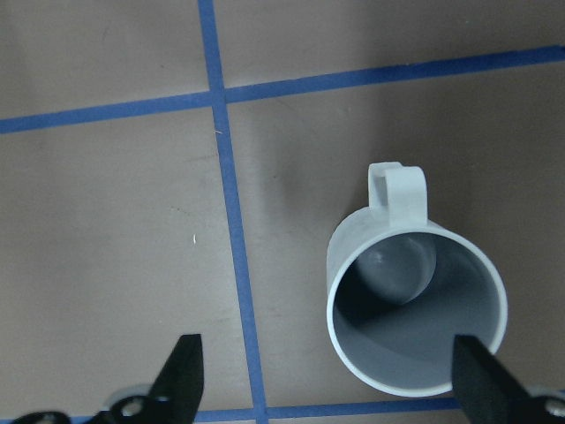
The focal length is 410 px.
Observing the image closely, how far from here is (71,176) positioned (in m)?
0.288

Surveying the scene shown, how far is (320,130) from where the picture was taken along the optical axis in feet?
0.888

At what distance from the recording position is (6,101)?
28.0 cm

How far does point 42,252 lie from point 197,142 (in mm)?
142

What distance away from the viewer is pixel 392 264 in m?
0.280

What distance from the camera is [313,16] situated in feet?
0.844

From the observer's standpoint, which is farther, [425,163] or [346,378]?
[346,378]

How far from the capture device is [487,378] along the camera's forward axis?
0.109 meters

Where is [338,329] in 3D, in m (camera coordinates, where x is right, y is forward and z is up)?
(0.025, 0.211, -0.060)

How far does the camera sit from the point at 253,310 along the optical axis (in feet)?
0.982

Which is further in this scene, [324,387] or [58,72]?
[324,387]

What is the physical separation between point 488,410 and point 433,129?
19.3cm

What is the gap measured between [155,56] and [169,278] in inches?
6.01

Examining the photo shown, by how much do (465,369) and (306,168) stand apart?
0.577 ft

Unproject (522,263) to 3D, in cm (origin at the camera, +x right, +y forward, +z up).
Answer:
(15.7, 27.9, -3.5)

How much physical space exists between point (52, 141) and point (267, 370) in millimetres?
223

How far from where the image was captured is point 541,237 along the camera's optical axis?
0.274 metres

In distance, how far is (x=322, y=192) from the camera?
27.9cm

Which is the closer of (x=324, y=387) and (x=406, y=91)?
(x=406, y=91)

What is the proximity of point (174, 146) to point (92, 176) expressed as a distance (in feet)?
0.207

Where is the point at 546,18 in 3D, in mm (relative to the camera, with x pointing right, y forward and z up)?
(156, 248, 117)
